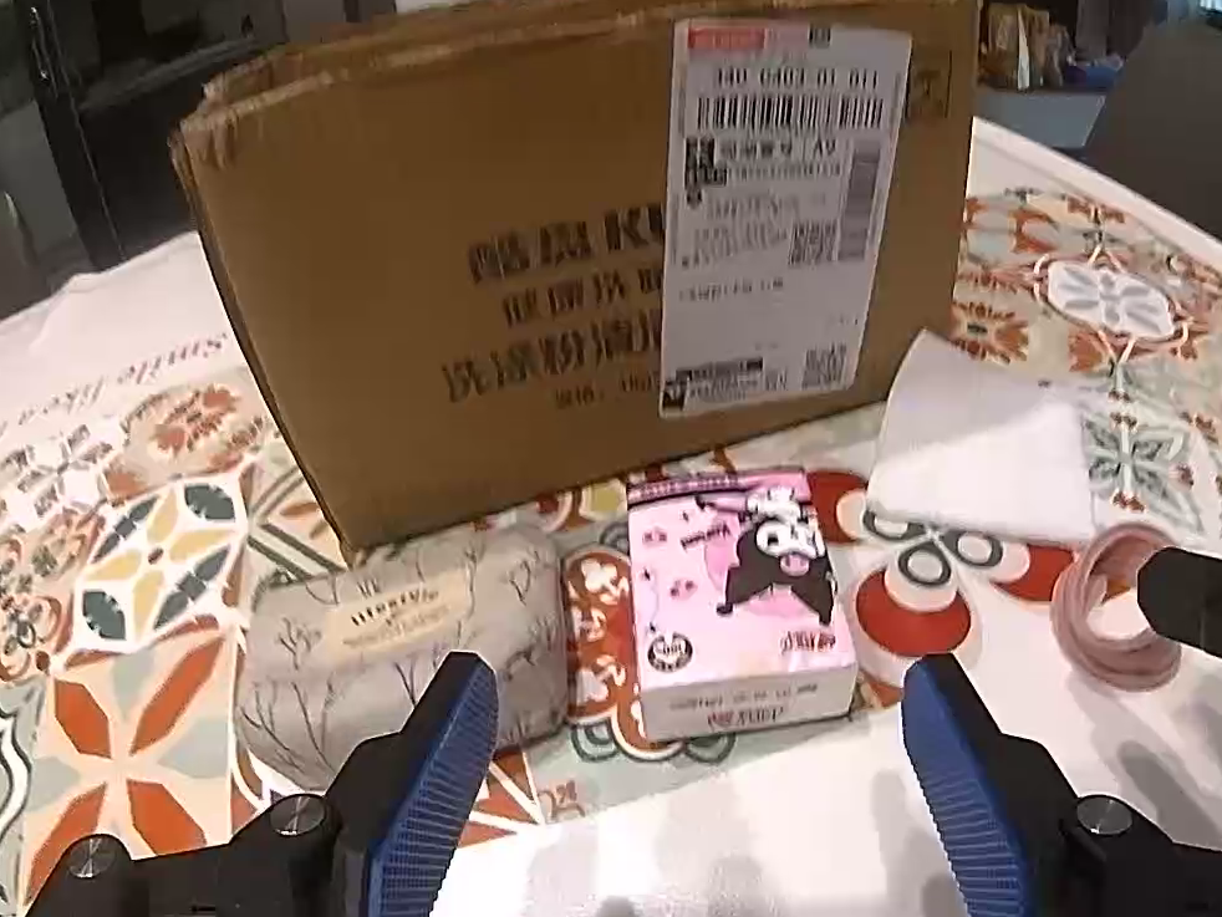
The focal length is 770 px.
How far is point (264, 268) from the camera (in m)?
0.168
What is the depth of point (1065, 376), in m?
0.293
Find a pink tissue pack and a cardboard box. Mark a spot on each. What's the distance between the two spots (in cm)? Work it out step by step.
Pink tissue pack: at (739, 610), depth ≈ 17.9 cm
Cardboard box: at (434, 205), depth ≈ 17.7 cm
Difference in the image plane ≈ 12.6 cm
Depth difference = 17.9 - 17.7 = 0.2 cm
Total distance = √(difference in the image plane² + depth difference²) = √(12.6² + 0.2²) = 12.6 cm
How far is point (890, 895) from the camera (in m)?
0.150
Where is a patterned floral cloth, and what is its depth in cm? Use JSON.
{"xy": [61, 632], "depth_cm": 21.4}
